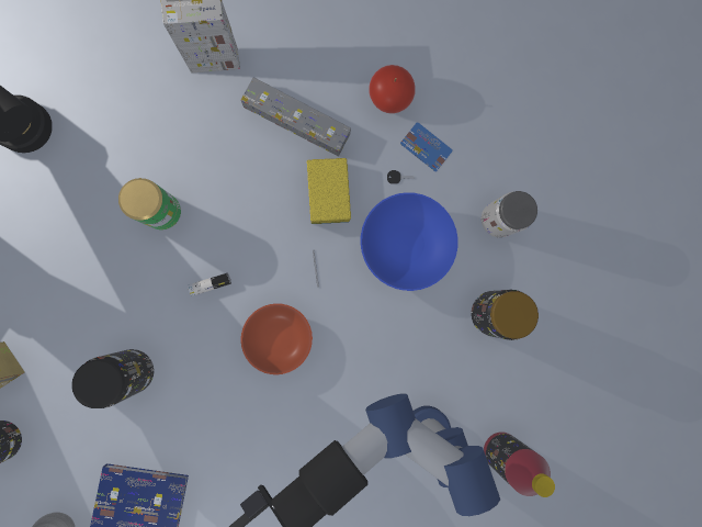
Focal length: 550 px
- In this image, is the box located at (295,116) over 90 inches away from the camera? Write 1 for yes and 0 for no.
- 0
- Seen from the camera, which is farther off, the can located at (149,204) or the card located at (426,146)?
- the card
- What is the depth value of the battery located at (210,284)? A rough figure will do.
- roughly 38 inches
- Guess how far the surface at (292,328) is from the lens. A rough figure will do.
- roughly 38 inches
